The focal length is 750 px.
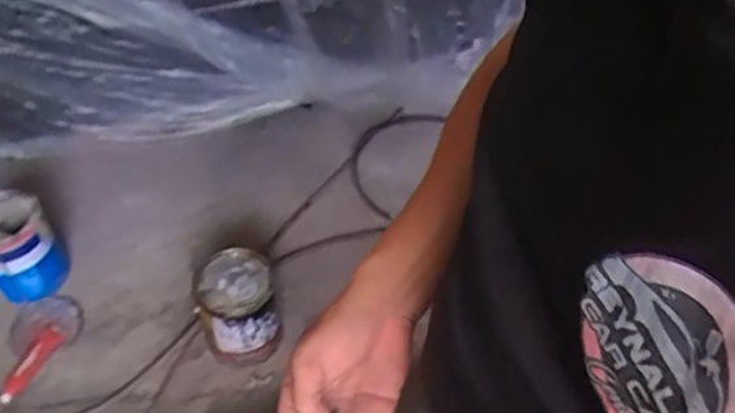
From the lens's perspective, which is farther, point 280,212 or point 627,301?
point 280,212

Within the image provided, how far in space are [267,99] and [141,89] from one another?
229mm

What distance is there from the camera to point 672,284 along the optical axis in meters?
0.253

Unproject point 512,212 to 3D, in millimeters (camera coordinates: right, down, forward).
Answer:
(73, 3, 377)

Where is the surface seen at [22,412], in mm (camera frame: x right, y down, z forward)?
(-649, 388, 1415)

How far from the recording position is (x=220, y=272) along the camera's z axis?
1409 mm

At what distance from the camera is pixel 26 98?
1247 millimetres

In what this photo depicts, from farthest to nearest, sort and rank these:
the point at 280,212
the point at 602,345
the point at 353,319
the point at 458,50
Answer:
the point at 280,212
the point at 458,50
the point at 353,319
the point at 602,345

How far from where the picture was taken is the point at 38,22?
3.882ft

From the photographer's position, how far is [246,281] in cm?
141.0

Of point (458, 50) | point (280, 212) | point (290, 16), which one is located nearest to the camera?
point (290, 16)

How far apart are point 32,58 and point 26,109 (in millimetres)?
92

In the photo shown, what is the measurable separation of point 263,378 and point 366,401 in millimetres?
970

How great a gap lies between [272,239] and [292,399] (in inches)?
44.63

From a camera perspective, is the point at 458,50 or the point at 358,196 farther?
the point at 358,196

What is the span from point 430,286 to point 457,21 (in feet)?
2.984

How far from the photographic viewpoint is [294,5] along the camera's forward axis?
1.226 metres

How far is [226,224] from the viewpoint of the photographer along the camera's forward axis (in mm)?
1689

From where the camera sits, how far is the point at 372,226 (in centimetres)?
178.7

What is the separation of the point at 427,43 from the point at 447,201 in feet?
2.705

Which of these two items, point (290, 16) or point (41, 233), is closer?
point (290, 16)

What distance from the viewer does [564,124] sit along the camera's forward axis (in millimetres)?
380

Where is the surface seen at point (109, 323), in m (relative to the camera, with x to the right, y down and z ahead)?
(-0.533, 0.242, 1.550)
